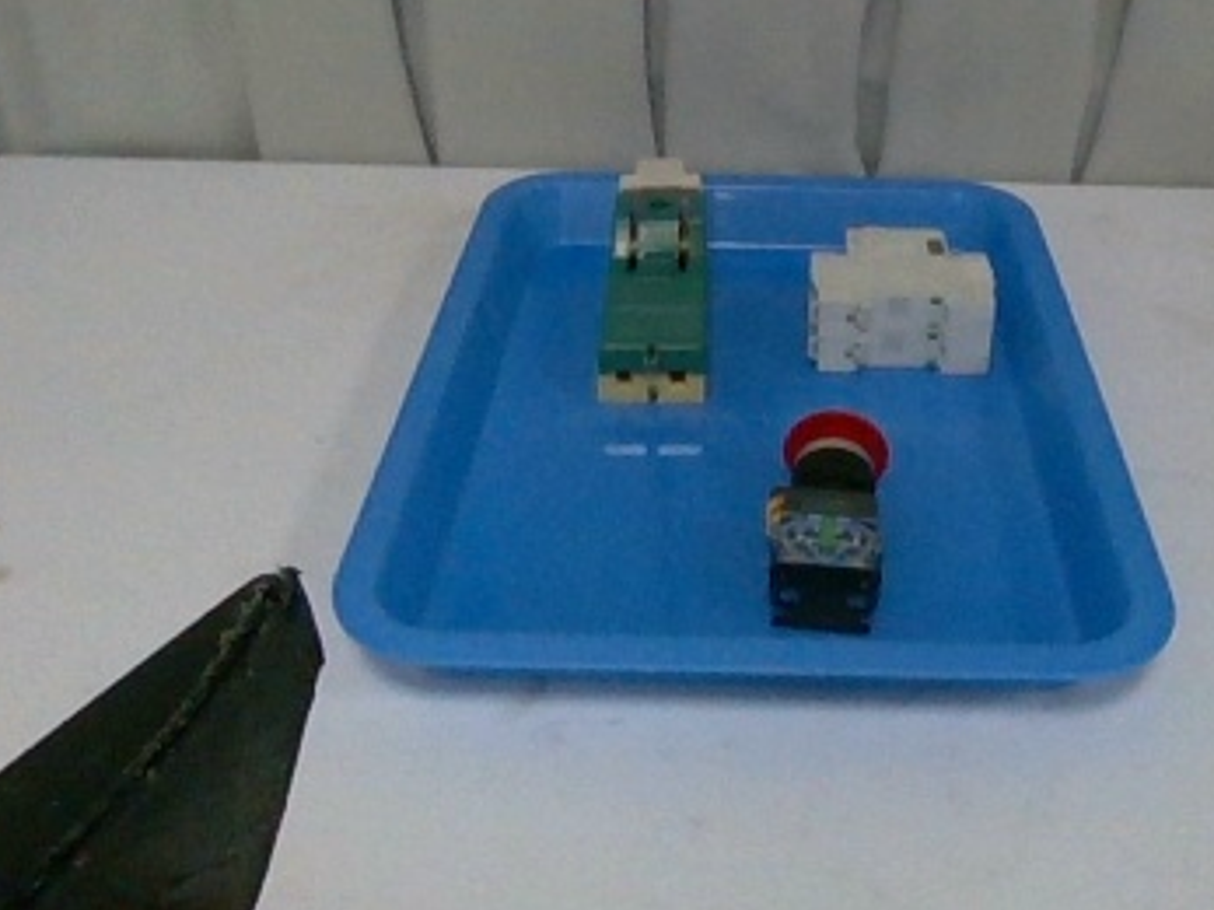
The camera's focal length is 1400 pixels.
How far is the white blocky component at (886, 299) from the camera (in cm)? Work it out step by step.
Physical size ≈ 7.5 cm
Edges: (813, 297), (995, 302)
Apparent size = √((995 − 813)² + (302 − 297)²) = 182 px
Depth = focal length × physical size ÷ apparent size = 1400 × 7.5 ÷ 182 = 57.7 cm
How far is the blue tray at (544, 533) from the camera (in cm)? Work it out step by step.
Physical size ≈ 26.1 cm
Edges: (395, 423), (1112, 434)
Apparent size = √((1112 − 395)² + (434 − 423)²) = 717 px
Depth = focal length × physical size ÷ apparent size = 1400 × 26.1 ÷ 717 = 51.0 cm
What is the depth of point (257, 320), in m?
0.625
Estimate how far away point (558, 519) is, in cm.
51.0
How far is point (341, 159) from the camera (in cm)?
73.8
